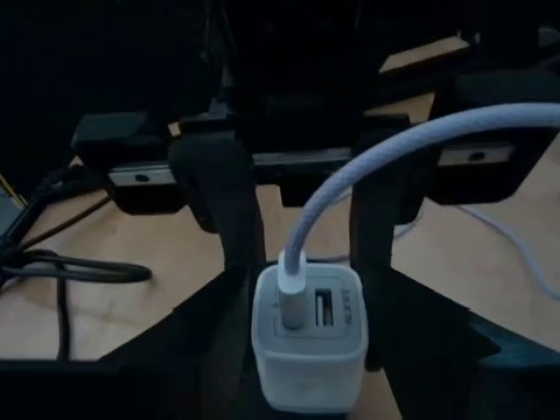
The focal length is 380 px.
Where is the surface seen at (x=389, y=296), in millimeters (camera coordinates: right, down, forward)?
(25, 20, 87)

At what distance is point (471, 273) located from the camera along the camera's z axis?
0.28 m

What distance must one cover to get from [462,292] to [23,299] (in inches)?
17.26

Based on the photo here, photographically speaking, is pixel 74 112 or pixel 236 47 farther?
pixel 74 112

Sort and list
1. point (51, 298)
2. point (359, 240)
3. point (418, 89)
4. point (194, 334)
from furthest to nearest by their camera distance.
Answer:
point (418, 89), point (51, 298), point (359, 240), point (194, 334)

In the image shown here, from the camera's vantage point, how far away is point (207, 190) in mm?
145

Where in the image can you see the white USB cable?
(418,139)

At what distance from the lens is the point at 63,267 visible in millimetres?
416

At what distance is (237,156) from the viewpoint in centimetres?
14.6

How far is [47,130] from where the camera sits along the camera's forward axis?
1.10m

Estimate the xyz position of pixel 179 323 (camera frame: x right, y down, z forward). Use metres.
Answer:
(-0.018, 0.021, 0.068)

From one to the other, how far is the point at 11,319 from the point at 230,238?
0.38 meters

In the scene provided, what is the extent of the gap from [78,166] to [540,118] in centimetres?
67.3

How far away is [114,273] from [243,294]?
32.1 cm

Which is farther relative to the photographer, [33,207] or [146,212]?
[33,207]

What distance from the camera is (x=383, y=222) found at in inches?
5.55

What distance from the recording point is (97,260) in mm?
423

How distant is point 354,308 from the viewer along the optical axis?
0.350ft
